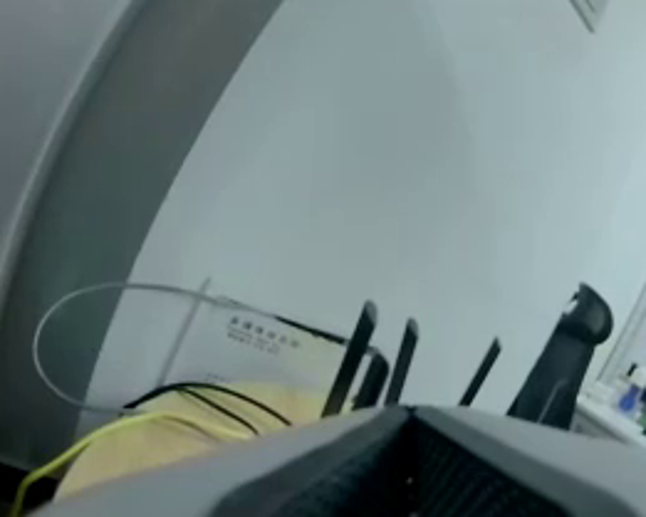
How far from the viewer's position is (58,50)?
46.3 cm

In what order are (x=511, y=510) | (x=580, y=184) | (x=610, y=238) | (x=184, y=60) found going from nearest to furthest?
(x=511, y=510), (x=184, y=60), (x=580, y=184), (x=610, y=238)

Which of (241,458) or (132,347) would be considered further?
(132,347)

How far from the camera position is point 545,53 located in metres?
0.52

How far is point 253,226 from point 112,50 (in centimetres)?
31.5

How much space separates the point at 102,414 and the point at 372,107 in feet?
1.81

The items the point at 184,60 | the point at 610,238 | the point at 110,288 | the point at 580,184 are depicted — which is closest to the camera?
the point at 110,288

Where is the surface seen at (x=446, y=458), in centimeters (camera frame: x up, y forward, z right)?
(-5.2, 8.6, 3.0)

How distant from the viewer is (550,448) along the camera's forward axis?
71 millimetres

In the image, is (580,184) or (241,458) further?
(580,184)

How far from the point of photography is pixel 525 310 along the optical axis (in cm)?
70.8

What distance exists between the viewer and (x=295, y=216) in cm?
48.3

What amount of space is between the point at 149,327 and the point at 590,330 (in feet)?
3.68

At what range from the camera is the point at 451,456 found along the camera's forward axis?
0.276 ft

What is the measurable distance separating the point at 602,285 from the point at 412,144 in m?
1.13

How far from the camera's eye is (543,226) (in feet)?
2.12

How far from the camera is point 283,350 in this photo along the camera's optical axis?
1.737ft

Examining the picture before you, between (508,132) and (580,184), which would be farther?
(580,184)

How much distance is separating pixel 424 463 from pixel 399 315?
0.51m

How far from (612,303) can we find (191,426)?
1535 mm

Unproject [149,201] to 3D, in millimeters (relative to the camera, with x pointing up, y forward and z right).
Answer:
(83, 558, -268)

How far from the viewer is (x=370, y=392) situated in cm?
16.0

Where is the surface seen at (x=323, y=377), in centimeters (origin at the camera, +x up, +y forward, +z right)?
(-18.1, 56.2, -0.2)
